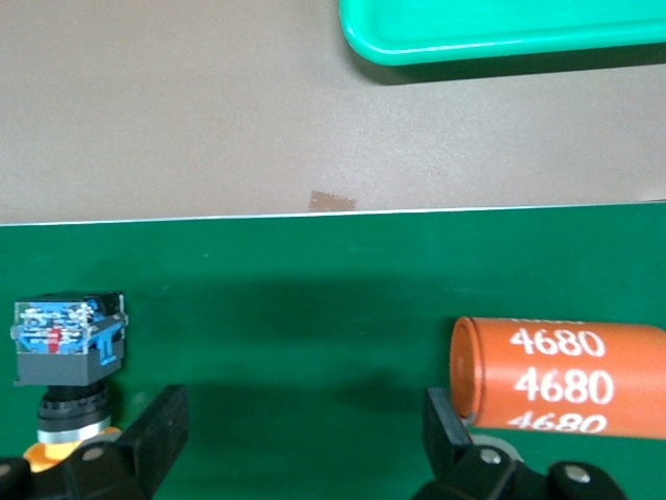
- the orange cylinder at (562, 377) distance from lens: 151 millimeters.
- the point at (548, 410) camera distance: 152 millimeters.
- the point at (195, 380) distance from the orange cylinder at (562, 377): 163 millimeters.
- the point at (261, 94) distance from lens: 258 millimeters.
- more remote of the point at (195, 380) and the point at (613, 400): The point at (195, 380).
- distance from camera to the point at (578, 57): 241 millimeters.
